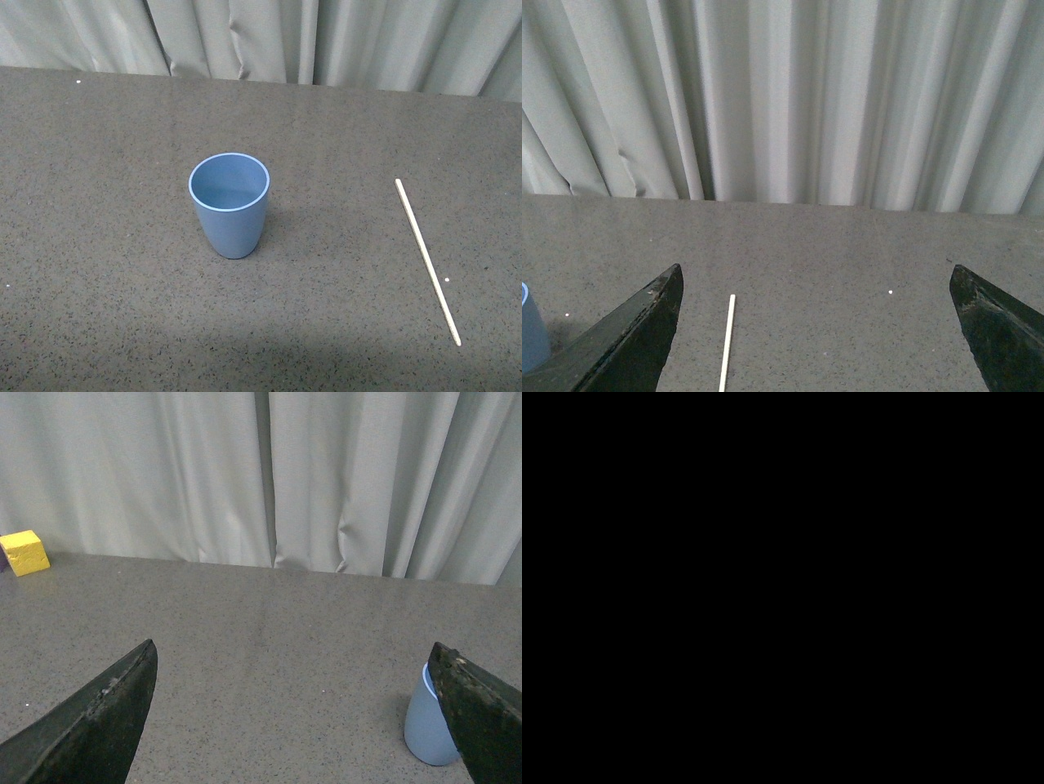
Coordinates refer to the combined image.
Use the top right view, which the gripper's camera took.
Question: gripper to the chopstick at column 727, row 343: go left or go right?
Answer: My answer: left.

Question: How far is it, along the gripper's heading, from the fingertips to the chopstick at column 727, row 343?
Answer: 0.178 m.

